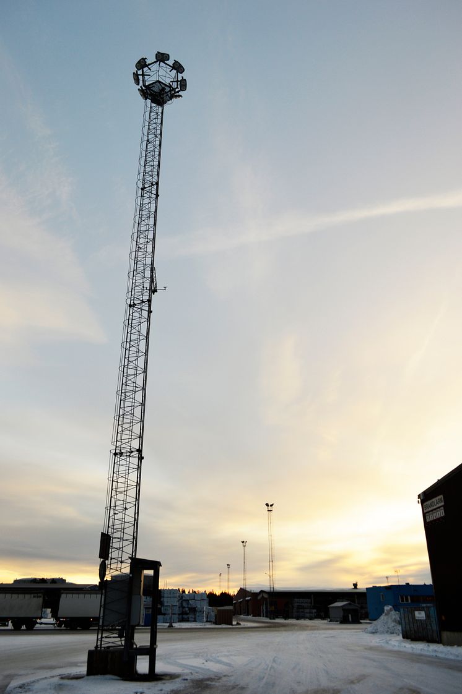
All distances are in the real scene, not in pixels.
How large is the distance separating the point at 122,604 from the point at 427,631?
24.0 metres

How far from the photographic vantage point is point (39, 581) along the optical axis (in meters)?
74.0

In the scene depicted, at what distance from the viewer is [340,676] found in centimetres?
2102

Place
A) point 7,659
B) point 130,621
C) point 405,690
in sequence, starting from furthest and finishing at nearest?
point 7,659
point 130,621
point 405,690

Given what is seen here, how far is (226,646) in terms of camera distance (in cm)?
3594

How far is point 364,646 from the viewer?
37.2 metres

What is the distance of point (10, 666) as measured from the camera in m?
23.7

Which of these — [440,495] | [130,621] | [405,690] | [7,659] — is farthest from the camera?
[440,495]

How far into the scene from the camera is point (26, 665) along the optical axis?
23.9m

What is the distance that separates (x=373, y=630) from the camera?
5328cm

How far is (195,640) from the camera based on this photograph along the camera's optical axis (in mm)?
41750

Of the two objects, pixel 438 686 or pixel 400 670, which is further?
pixel 400 670

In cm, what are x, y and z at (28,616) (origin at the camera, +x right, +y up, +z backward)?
(-2328, -3113, -5669)

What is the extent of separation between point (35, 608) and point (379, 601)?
49.3 meters

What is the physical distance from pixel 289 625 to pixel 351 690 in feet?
232

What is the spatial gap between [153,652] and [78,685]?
145 inches

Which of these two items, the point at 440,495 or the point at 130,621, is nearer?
the point at 130,621

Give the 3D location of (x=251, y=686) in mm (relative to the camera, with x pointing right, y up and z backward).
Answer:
(774, -12703, -18375)

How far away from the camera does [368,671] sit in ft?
73.2

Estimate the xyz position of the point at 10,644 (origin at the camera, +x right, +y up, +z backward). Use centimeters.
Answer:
(-1622, -2186, -3616)

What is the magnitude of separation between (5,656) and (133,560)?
13.2 m

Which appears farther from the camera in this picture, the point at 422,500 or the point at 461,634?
the point at 422,500

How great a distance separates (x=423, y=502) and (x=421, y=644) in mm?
9188
